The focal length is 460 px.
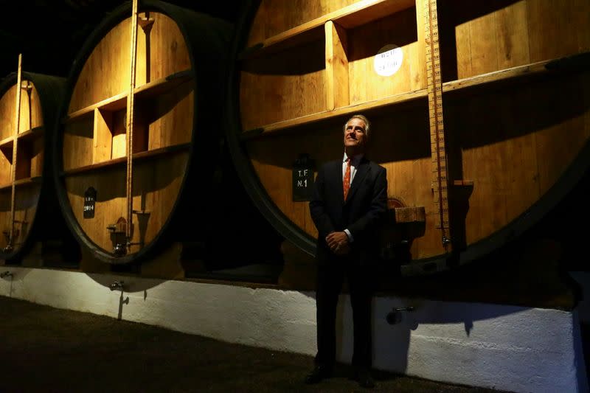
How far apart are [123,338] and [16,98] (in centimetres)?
334

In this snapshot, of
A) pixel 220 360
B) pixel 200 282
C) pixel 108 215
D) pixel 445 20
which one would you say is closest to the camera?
pixel 445 20

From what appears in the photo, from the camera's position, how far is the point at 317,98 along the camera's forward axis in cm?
256

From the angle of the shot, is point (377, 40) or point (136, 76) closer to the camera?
point (377, 40)

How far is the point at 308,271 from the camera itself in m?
2.71

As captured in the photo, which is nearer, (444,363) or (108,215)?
(444,363)

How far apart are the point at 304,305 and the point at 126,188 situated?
1.90 meters

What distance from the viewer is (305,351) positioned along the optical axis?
2650 millimetres

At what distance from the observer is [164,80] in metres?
3.37

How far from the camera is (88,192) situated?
406 centimetres

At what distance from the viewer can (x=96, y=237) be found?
4.03 m

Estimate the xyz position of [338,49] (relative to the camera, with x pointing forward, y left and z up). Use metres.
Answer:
(2.43, -0.23, 0.78)

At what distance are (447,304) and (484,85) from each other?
1.01 m

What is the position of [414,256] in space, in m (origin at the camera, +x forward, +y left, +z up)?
(2.16, -0.57, -0.29)

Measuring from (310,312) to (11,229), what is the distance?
3.84 meters

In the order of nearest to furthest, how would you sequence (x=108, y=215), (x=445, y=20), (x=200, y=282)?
(x=445, y=20), (x=200, y=282), (x=108, y=215)

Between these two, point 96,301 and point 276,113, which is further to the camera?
point 96,301

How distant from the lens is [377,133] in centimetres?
235

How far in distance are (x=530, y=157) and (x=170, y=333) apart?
2.65 meters

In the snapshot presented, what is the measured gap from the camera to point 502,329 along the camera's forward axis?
1.98m

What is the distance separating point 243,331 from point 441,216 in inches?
64.1

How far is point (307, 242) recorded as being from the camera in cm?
246

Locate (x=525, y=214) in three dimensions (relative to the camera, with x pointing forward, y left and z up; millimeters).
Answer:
(1794, -907, -73)
